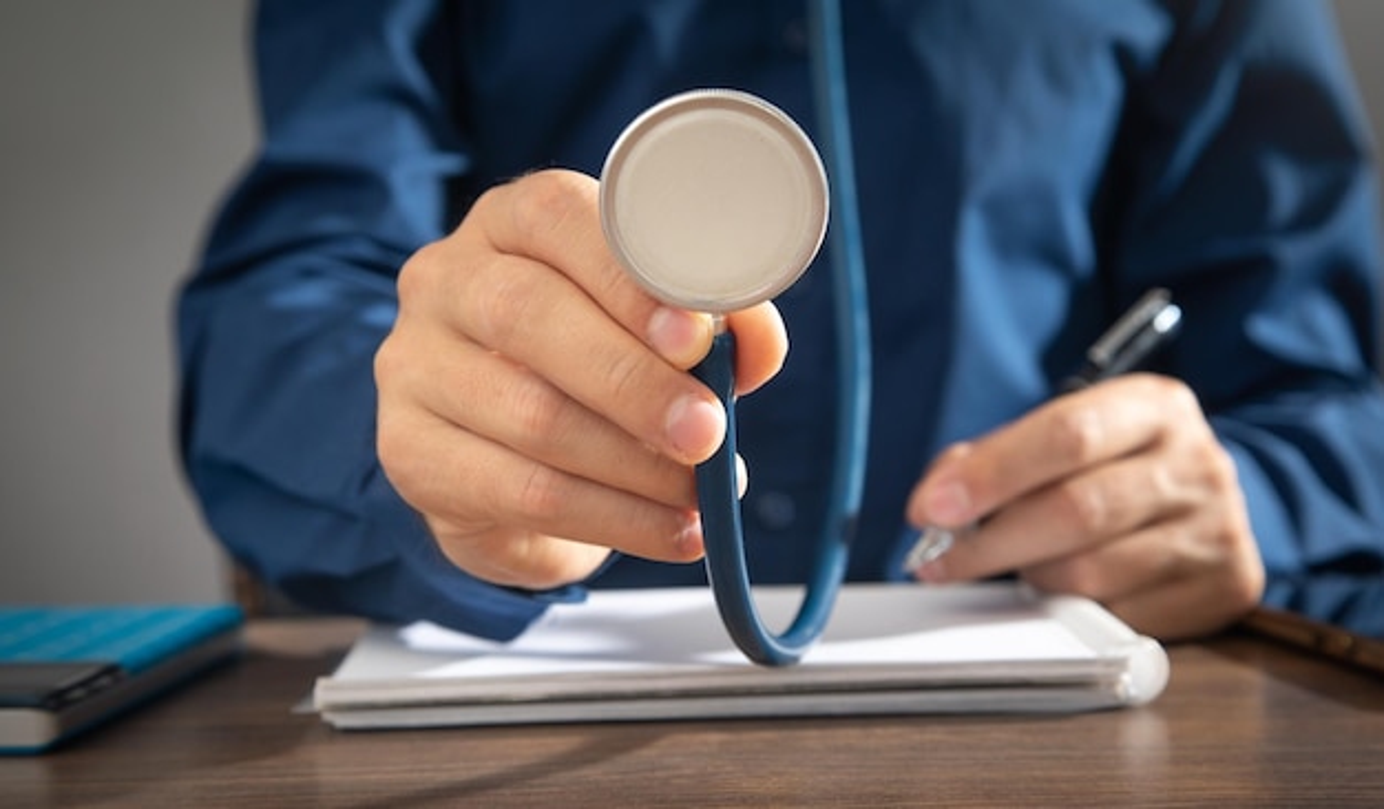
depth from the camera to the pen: 26.8 in
